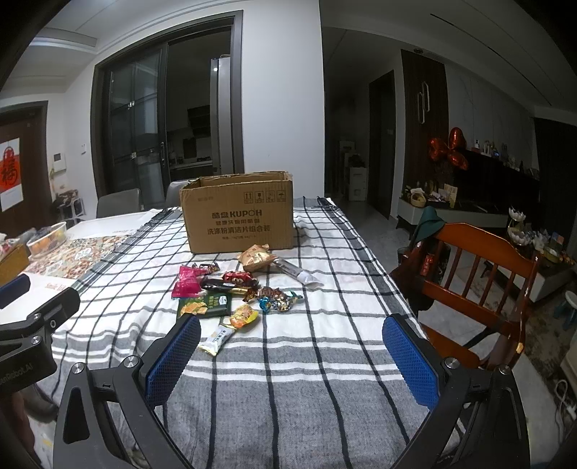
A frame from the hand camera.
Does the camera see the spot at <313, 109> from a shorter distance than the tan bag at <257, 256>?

no

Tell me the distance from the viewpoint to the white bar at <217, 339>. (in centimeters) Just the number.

24.6

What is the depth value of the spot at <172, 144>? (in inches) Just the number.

132.7

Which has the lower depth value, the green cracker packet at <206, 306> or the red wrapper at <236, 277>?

green cracker packet

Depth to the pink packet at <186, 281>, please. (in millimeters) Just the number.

334

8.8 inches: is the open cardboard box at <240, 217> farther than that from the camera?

yes

